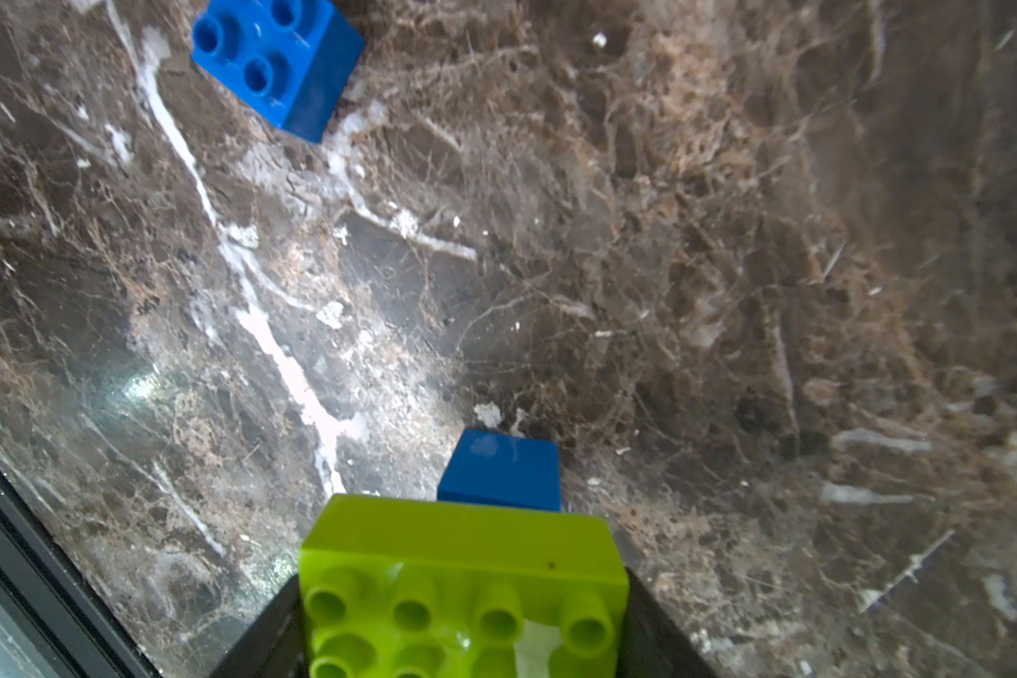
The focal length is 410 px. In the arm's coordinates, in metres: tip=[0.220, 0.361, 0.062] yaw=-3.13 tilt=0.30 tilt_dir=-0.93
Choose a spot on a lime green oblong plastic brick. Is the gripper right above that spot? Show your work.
Lime green oblong plastic brick: at (463, 601)
Where the gripper would land: (462, 592)
Error right in the picture ≈ 0.002 m
Error up in the picture ≈ 0.011 m (measured in the arm's xy plane; from this camera angle, the point appears below the landing spot)
Picture right, in the arm's axes = (cos(yaw), sin(yaw)) = (cos(-3.13), sin(-3.13)) = (-1.000, -0.012)
Picture up, in the arm's axes = (-sin(yaw), cos(yaw)) = (0.012, -1.000)
Move = error right × picture right + error up × picture up = 0.002 × (-1.000, -0.012) + 0.011 × (0.012, -1.000) = (-0.002, -0.011) m
Goal = tip + move = (0.220, 0.361) + (-0.002, -0.011) = (0.218, 0.350) m
Length of the move = √((-0.002)² + (-0.011)²) = 0.011 m
Lined up (within 0.02 m)? 0.011 < 0.02, so yes
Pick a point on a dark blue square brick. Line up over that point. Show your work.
Dark blue square brick: at (280, 48)
Where the gripper would land: (462, 592)
Error right in the picture ≈ -0.055 m
Error up in the picture ≈ 0.121 m
Picture right, in the arm's axes = (cos(yaw), sin(yaw)) = (cos(-3.13), sin(-3.13)) = (-1.000, -0.012)
Picture up, in the arm's axes = (-sin(yaw), cos(yaw)) = (0.012, -1.000)
Move = error right × picture right + error up × picture up = -0.055 × (-1.000, -0.012) + 0.121 × (0.012, -1.000) = (0.056, -0.120) m
Goal = tip + move = (0.220, 0.361) + (0.056, -0.120) = (0.276, 0.241) m
Length of the move = √(0.056² + (-0.120)²) = 0.132 m
Already lined up (within 0.02 m)? 0.132 ≥ 0.02, so no
